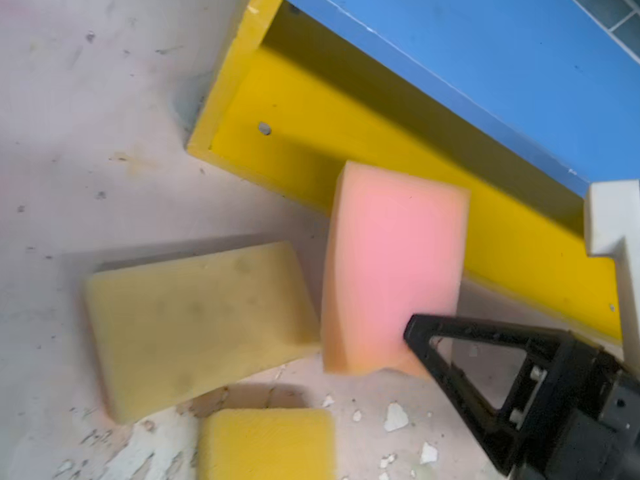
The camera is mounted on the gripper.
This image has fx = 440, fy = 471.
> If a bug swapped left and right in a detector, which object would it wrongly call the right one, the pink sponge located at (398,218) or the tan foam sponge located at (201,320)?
the tan foam sponge
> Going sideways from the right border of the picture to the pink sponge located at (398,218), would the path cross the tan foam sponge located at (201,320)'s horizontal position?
no
